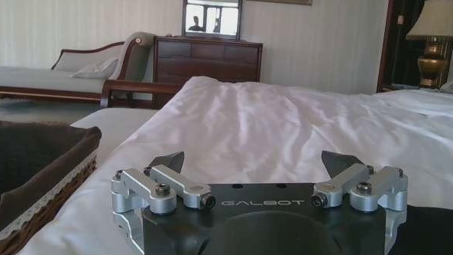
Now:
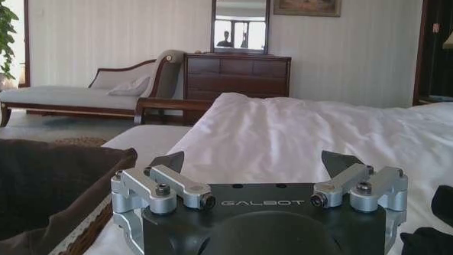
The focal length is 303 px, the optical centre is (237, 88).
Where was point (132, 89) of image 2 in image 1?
[99, 72]
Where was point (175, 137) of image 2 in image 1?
[143, 118]
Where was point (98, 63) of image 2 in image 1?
[61, 44]
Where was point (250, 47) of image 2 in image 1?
[222, 32]
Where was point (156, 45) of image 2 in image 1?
[125, 27]
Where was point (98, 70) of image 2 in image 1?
[62, 51]
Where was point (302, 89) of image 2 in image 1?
[273, 75]
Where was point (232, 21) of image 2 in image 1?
[204, 6]
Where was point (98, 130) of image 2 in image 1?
[61, 114]
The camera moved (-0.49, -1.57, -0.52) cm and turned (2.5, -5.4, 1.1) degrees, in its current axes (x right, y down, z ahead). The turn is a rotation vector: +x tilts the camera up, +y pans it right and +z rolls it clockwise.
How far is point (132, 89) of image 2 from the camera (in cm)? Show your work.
Match in image 1: (99, 72)
Lens distortion: small
With the camera's turn undone = (99, 72) rotated by (-2.5, 5.4, -1.1) degrees = (132, 88)
Parallax in y = 88 - 89 = -1 px, too small to triangulate
Depth by eye: about 310.8 cm
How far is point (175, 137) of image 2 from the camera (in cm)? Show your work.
Match in image 1: (143, 118)
Lens distortion: small
With the camera's turn undone = (143, 118) rotated by (-2.5, 5.4, -1.1) degrees = (174, 132)
Parallax in y = 132 - 137 = -5 px, too small to triangulate
Depth by eye: about 151.9 cm
